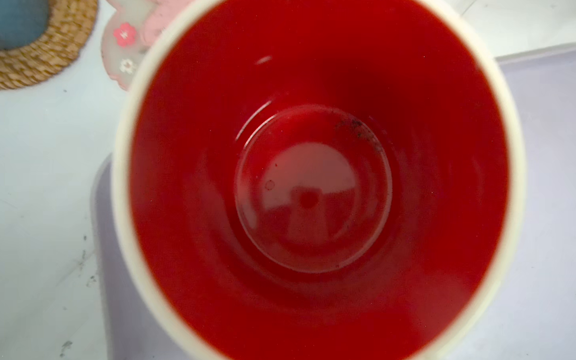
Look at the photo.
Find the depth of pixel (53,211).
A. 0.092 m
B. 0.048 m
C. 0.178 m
C

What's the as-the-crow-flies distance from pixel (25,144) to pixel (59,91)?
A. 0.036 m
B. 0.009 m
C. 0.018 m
A

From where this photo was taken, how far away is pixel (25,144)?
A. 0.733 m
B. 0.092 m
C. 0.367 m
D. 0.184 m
D

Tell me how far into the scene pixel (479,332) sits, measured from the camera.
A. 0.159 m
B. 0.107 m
A

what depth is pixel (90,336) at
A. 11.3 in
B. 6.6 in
B

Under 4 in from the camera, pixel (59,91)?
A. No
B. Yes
A

